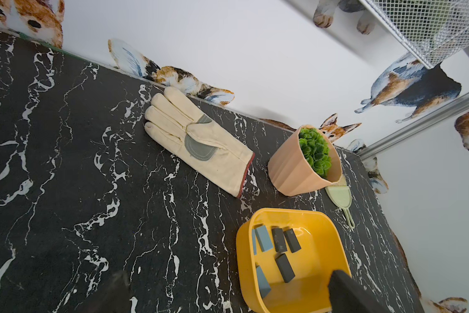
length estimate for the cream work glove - 241 millimetres.
